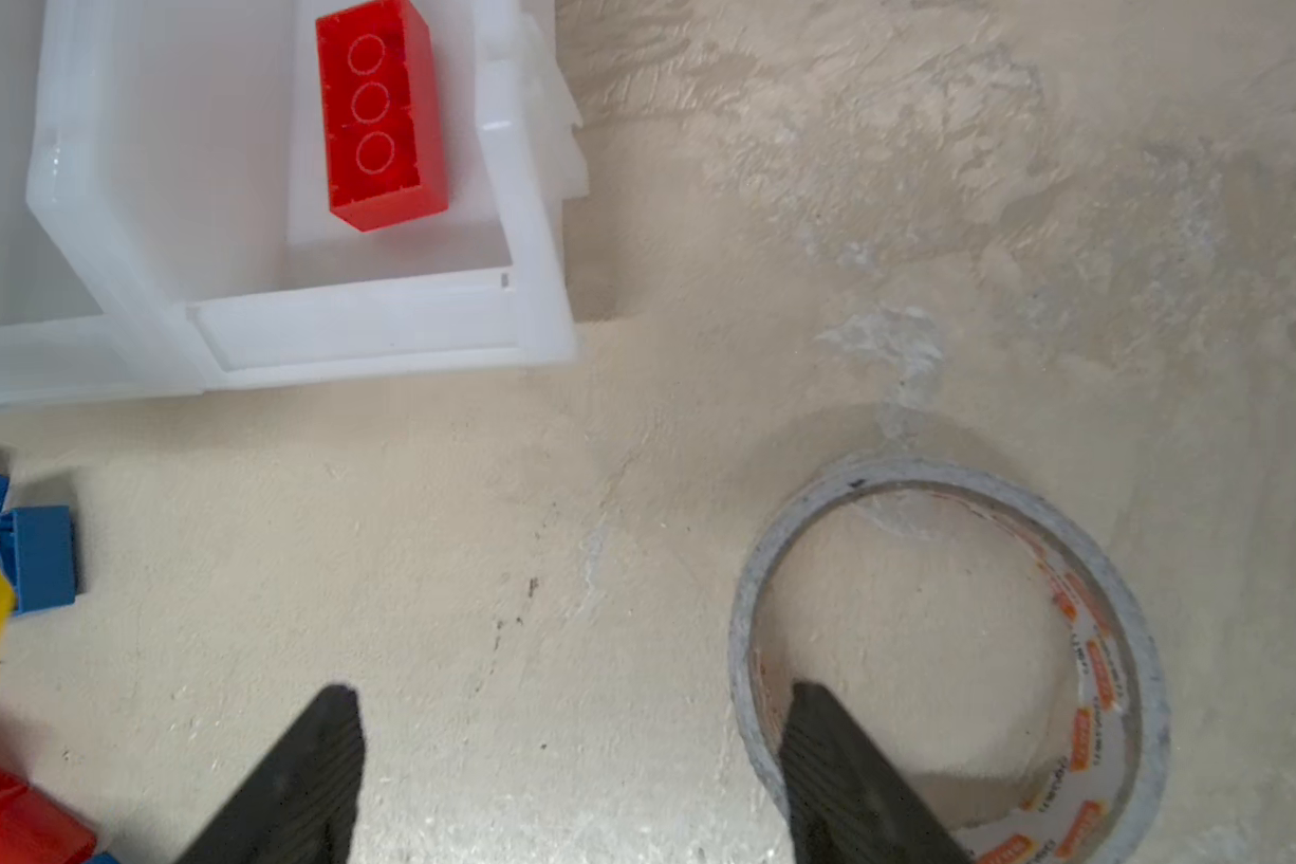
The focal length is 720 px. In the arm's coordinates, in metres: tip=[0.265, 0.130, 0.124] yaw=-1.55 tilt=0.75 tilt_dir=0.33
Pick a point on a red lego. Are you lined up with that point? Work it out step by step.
Red lego: pixel (376, 67)
Spot straight below the gripper: (675, 619)
Error right in the picture ~ -0.084 m
Error up in the picture ~ 0.155 m
Picture right, in the arm's axes = (cos(yaw), sin(yaw)) = (cos(-1.55), sin(-1.55)) = (0.021, -1.000)
Picture up, in the arm's axes = (-sin(yaw), cos(yaw)) = (1.000, 0.021)
Move = error right * picture right + error up * picture up = -0.084 * (0.021, -1.000) + 0.155 * (1.000, 0.021) = (0.153, 0.087) m
Goal = tip + move = (0.265, 0.130) + (0.153, 0.087) = (0.418, 0.217) m
Length of the move = sqrt(0.153**2 + 0.087**2) = 0.176 m
Lined up (within 0.02 m)? 0.176 >= 0.02, so no
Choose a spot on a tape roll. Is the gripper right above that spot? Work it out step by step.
Tape roll: pixel (1060, 843)
Spot straight below the gripper: (675, 619)
Error right in the picture ~ 0.084 m
Error up in the picture ~ -0.038 m
Picture right, in the arm's axes = (cos(yaw), sin(yaw)) = (cos(-1.55), sin(-1.55)) = (0.021, -1.000)
Picture up, in the arm's axes = (-sin(yaw), cos(yaw)) = (1.000, 0.021)
Move = error right * picture right + error up * picture up = 0.084 * (0.021, -1.000) + (-0.038) * (1.000, 0.021) = (-0.036, -0.085) m
Goal = tip + move = (0.265, 0.130) + (-0.036, -0.085) = (0.229, 0.045) m
Length of the move = sqrt((-0.036)**2 + (-0.085)**2) = 0.092 m
Lined up (within 0.02 m)? 0.092 >= 0.02, so no
